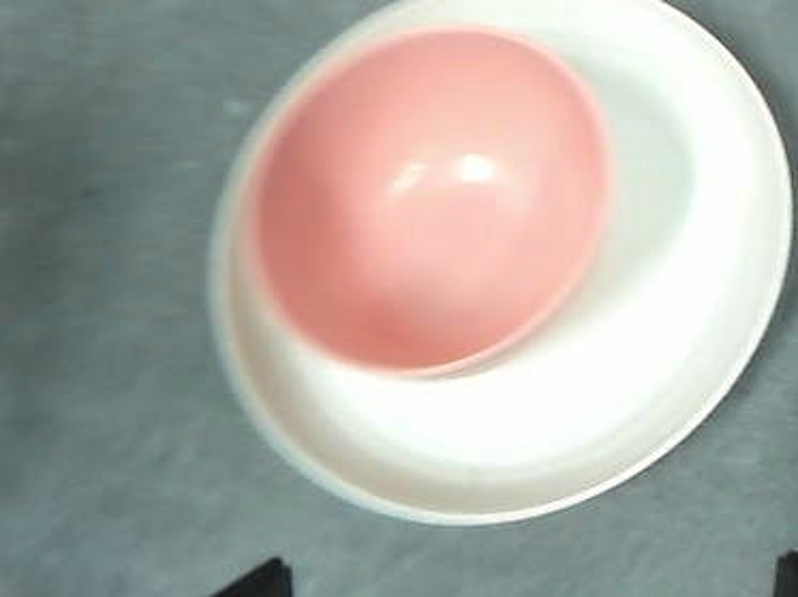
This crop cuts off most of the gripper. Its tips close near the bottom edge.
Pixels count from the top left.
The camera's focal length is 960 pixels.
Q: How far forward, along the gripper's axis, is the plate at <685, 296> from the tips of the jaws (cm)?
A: Approx. 21.9cm.
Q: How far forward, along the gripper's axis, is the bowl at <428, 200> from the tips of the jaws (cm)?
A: Approx. 26.7cm.
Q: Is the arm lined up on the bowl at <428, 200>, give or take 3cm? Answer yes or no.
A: No.
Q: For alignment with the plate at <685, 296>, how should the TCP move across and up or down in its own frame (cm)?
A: Right 5.4cm, down 3.0cm.
